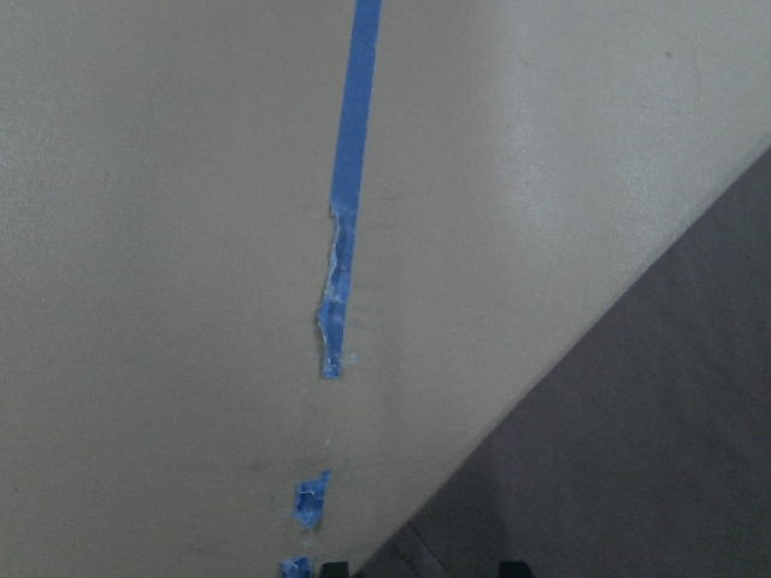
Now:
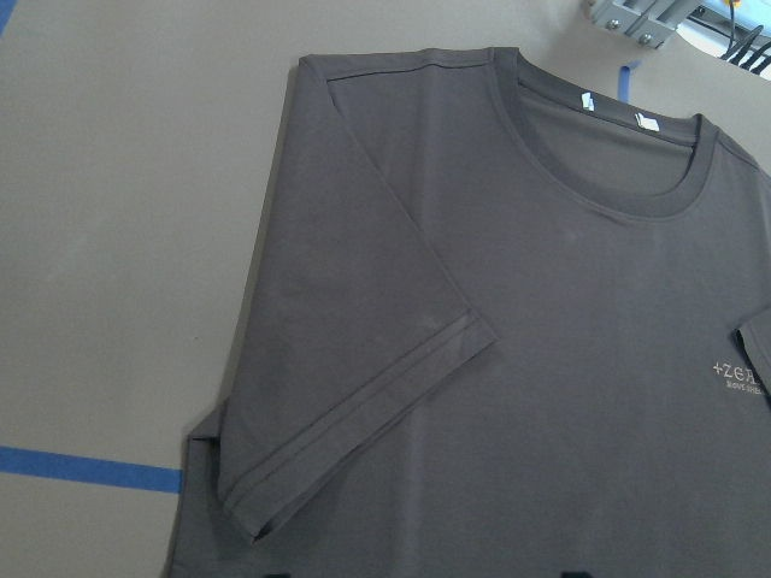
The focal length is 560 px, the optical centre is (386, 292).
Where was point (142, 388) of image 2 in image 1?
out of view
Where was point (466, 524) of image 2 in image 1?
out of view
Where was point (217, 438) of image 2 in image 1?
out of view
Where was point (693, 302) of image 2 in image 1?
out of view
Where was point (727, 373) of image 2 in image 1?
out of view
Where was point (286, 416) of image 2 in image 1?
out of view
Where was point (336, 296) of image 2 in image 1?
out of view
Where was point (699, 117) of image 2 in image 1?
out of view
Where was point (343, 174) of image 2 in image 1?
out of view
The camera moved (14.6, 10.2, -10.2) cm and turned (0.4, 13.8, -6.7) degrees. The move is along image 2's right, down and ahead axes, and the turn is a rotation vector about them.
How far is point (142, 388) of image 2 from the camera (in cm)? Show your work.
Match in image 1: out of view, so can't triangulate
Depth by eye: about 25.8 cm
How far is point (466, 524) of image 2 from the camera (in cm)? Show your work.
Match in image 1: out of view, so can't triangulate
Depth by eye: about 28.7 cm
